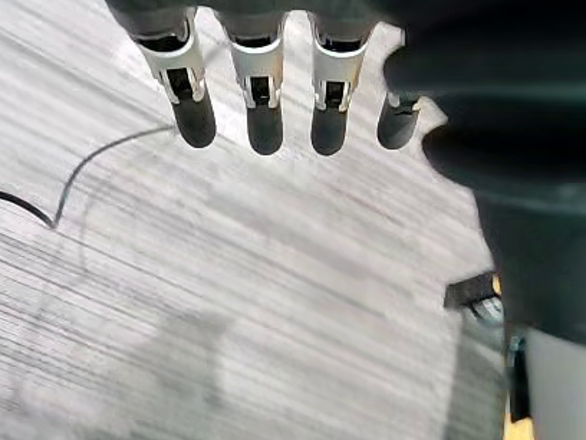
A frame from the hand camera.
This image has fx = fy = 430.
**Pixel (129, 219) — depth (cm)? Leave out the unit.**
62.3

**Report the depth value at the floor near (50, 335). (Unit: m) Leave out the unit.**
0.537

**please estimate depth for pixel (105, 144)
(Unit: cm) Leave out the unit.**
64.7

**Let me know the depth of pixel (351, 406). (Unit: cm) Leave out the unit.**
63.9

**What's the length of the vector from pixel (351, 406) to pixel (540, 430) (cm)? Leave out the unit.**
62.8

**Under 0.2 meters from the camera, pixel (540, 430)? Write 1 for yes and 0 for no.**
1

